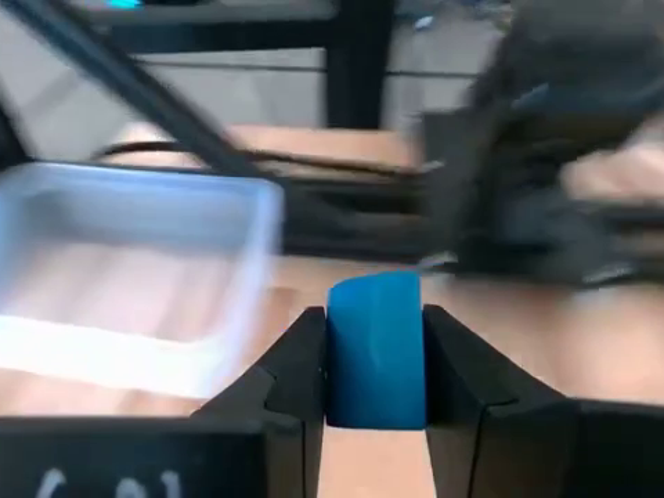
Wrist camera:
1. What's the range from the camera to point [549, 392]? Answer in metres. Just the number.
0.067
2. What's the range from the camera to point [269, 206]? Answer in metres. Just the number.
0.272
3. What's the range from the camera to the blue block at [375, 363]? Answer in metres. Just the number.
0.085
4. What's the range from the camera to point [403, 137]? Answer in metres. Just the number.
0.415
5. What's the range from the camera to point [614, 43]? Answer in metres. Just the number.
0.206
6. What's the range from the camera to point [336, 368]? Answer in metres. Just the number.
0.090
